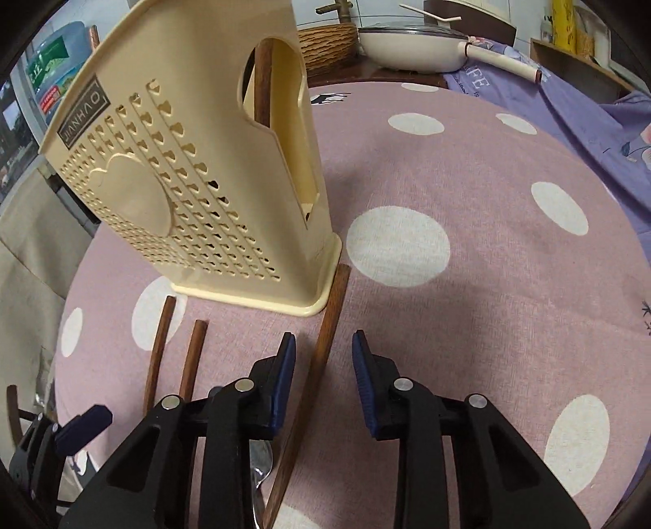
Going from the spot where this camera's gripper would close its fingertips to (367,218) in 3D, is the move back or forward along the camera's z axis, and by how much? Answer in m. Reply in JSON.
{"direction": "forward", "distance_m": 0.048}

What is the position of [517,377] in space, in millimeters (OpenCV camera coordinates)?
(104, 56, 97)

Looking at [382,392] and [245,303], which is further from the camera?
[245,303]

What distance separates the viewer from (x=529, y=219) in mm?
149

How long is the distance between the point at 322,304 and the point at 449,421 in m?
0.10

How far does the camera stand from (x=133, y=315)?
0.570 ft

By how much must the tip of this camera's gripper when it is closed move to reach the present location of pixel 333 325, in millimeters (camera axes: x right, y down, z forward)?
(4, -8, 8)

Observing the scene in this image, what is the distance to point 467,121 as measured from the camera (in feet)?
0.81

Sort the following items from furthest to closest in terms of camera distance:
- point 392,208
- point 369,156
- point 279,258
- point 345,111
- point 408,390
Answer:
point 345,111 > point 369,156 > point 392,208 > point 279,258 > point 408,390

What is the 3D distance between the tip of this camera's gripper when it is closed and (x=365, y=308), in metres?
0.03

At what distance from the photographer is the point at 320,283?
0.463ft

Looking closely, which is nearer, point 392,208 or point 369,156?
point 392,208

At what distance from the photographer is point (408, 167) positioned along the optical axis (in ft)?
0.67

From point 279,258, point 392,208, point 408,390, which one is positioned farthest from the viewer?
point 392,208

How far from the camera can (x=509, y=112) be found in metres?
0.27

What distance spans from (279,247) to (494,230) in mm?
153

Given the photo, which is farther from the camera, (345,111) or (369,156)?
(345,111)

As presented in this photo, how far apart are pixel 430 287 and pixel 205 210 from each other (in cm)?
12.4

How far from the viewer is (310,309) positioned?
0.14m

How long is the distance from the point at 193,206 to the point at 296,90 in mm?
62

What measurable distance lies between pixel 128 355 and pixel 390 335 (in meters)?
0.20

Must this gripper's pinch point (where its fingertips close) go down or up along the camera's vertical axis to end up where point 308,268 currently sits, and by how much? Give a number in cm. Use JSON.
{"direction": "up", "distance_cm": 3.9}

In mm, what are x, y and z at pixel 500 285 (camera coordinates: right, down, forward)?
(109, 7, 128)

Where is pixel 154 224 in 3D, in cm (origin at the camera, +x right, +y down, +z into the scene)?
(-7.8, -2.3, 9.3)

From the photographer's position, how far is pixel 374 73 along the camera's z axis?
1.457 feet

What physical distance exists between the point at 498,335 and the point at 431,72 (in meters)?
0.61

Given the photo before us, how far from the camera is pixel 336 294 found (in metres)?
0.15
